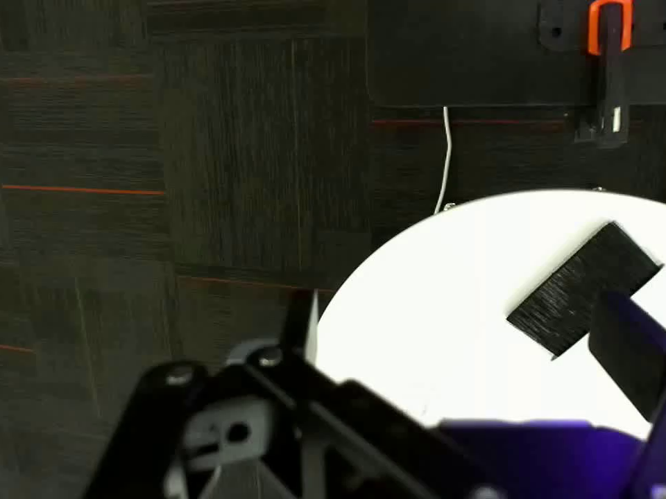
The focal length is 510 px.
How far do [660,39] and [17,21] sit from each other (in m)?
1.590

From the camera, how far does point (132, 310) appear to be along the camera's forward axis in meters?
1.599

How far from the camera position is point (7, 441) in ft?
6.345

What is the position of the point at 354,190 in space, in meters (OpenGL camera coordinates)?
(0.054, 0.148, -1.287)

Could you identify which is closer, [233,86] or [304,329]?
[304,329]

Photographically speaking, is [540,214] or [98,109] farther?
[98,109]

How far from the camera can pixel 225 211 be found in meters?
1.413

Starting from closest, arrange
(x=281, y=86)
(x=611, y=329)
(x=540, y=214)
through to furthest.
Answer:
(x=611, y=329), (x=540, y=214), (x=281, y=86)

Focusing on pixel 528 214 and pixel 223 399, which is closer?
pixel 223 399

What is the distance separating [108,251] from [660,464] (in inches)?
65.31

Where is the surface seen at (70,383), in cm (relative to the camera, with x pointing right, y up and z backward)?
(-88.3, -45.3, -175.9)

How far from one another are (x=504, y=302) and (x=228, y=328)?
3.615 feet

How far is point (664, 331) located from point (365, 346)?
1.592ft

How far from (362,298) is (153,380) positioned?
0.483 m

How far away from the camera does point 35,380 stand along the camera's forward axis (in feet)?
5.922

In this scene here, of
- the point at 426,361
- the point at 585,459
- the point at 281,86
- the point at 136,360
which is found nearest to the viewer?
the point at 585,459

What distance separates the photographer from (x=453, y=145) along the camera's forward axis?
120.9 centimetres

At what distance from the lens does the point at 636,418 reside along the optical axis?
52.7cm

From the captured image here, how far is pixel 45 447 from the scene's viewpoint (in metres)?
1.881

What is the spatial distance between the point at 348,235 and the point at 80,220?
0.836m

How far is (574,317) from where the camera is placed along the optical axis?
514mm

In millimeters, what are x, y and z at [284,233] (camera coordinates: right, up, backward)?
(-129, 44, -1376)

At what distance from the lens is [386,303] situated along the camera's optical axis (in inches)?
22.73
